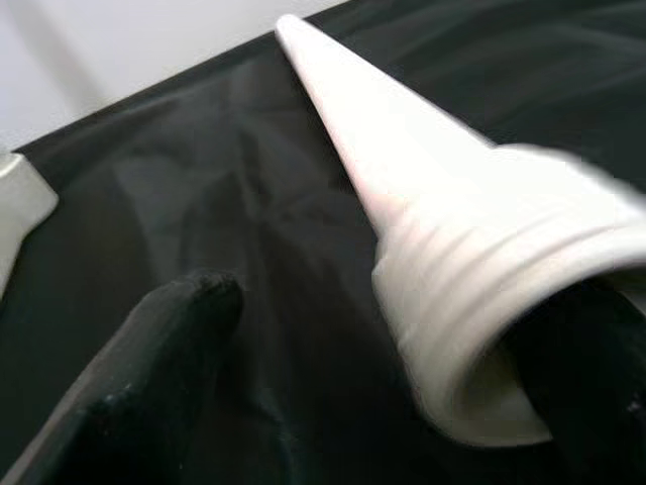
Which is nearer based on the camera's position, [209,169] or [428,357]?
[428,357]

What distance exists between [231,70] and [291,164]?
17.9 centimetres

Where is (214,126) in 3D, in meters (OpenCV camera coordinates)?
(-0.067, -0.068, 0.247)

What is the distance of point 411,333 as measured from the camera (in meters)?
0.07

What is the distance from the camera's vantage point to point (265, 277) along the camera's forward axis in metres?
0.14

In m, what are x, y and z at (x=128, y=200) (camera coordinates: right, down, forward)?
(-0.098, -0.019, 0.203)

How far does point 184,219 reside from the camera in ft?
0.58

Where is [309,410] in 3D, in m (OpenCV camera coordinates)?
(-0.004, 0.042, 0.098)

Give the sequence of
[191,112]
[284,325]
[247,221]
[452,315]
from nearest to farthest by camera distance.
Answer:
1. [452,315]
2. [284,325]
3. [247,221]
4. [191,112]

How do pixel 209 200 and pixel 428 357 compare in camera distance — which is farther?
pixel 209 200

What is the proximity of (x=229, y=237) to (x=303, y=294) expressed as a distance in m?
0.05

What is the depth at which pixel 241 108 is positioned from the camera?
26.0 centimetres

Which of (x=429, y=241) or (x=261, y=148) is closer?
(x=429, y=241)

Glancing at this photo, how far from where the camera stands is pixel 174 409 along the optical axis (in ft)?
0.22

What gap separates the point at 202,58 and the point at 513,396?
34.9 centimetres

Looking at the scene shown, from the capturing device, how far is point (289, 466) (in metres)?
0.09

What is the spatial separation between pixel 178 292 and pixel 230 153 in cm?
15.0

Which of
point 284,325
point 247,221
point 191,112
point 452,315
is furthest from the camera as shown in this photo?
point 191,112

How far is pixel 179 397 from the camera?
67mm

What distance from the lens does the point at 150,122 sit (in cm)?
27.7

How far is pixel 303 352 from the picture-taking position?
0.362ft

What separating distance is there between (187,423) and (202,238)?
10.4 cm
